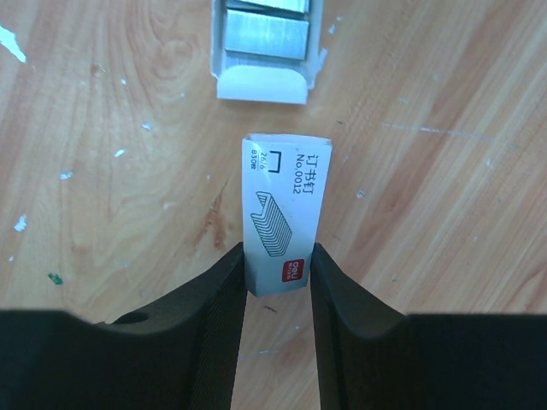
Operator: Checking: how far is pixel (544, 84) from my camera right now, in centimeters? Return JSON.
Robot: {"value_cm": 14}
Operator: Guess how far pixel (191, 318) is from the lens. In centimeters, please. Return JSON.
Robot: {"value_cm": 7}
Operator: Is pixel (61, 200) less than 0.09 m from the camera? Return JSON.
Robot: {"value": false}
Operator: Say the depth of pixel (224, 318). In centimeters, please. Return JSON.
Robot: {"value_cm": 10}
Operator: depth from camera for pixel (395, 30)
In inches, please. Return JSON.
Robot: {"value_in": 5}
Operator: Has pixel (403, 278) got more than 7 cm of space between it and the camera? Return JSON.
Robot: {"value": true}
